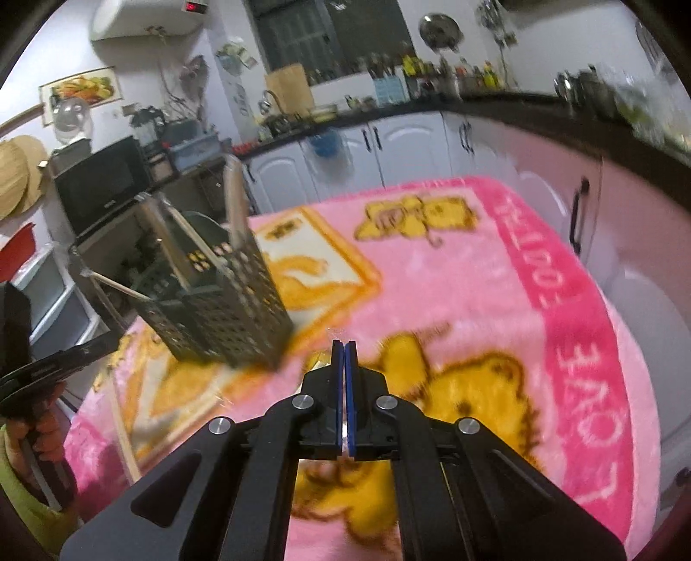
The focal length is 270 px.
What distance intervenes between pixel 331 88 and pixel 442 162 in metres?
1.02

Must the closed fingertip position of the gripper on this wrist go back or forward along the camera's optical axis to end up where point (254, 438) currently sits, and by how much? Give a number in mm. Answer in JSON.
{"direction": "back", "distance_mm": 61}

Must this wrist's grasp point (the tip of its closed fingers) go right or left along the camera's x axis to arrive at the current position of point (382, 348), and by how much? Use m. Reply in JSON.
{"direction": "right", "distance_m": 0.035}

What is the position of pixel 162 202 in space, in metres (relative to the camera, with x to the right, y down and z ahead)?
(-0.206, -0.093, 0.241)

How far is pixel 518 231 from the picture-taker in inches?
12.50

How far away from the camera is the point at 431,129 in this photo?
1.19m

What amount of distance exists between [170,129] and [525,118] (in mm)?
1642

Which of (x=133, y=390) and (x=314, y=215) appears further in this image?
(x=314, y=215)

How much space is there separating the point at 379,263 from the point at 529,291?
19.8 cm

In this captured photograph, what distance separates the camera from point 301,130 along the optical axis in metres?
1.34

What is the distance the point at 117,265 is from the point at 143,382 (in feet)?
3.73

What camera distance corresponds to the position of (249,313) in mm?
233

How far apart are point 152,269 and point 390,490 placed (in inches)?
14.16

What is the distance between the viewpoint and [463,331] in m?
0.21

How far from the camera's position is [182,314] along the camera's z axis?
9.60 inches

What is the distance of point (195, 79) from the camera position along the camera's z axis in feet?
4.16

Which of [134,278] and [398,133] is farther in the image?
[398,133]

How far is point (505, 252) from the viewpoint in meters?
0.30

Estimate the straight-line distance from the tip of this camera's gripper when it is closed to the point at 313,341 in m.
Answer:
0.15

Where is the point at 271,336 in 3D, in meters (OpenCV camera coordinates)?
(-0.073, 0.054, 0.262)

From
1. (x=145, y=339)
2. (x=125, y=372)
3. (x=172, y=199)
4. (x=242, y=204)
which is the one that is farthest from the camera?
(x=172, y=199)

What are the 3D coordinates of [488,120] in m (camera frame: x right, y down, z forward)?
(0.419, -0.472, 0.570)

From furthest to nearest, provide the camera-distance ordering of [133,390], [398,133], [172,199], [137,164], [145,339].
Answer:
[172,199] > [398,133] > [137,164] > [145,339] > [133,390]

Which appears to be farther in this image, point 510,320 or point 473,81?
point 473,81

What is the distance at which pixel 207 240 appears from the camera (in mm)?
263

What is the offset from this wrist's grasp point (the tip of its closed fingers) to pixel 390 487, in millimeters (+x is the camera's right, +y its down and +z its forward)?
(32, 104, 12)

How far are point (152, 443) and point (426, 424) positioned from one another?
310mm
